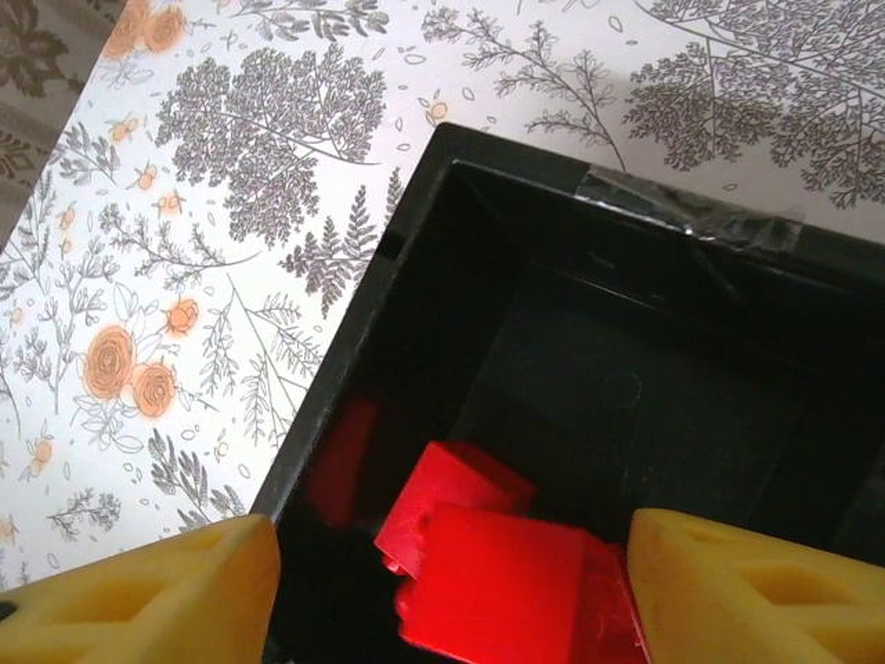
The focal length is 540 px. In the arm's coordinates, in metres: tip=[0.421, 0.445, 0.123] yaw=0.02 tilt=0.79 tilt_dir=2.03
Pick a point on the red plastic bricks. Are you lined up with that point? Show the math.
Red plastic bricks: pixel (498, 583)
Going straight down, the gripper lands at: (526, 517)
Gap right in the picture ≈ -0.005 m
Gap up in the picture ≈ -0.014 m
Picture right, in the arm's axes = (cos(yaw), sin(yaw)) = (cos(0.02), sin(0.02)) = (1.000, 0.020)
Picture up, in the arm's axes = (-sin(yaw), cos(yaw)) = (-0.020, 1.000)
Move = gap right · picture right + gap up · picture up = -0.005 · (1.000, 0.020) + (-0.014) · (-0.020, 1.000) = (-0.005, -0.014) m
Target = tip + move = (0.421, 0.445) + (-0.005, -0.014) = (0.416, 0.431) m
Length of the move = √((-0.005)² + (-0.014)²) = 0.015 m
Lined up (within 0.02 m)? 0.015 < 0.02, so yes
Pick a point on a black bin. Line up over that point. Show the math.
Black bin: pixel (403, 306)
Going straight down, the gripper lands at: (526, 517)
Gap right in the picture ≈ -0.025 m
Gap up in the picture ≈ 0.055 m
Picture right, in the arm's axes = (cos(yaw), sin(yaw)) = (cos(0.02), sin(0.02)) = (1.000, 0.020)
Picture up, in the arm's axes = (-sin(yaw), cos(yaw)) = (-0.020, 1.000)
Move = gap right · picture right + gap up · picture up = -0.025 · (1.000, 0.020) + 0.055 · (-0.020, 1.000) = (-0.026, 0.054) m
Target = tip + move = (0.421, 0.445) + (-0.026, 0.054) = (0.395, 0.499) m
Length of the move = √((-0.026)² + 0.054²) = 0.060 m
Already lined up (within 0.02 m)? 0.060 ≥ 0.02, so no
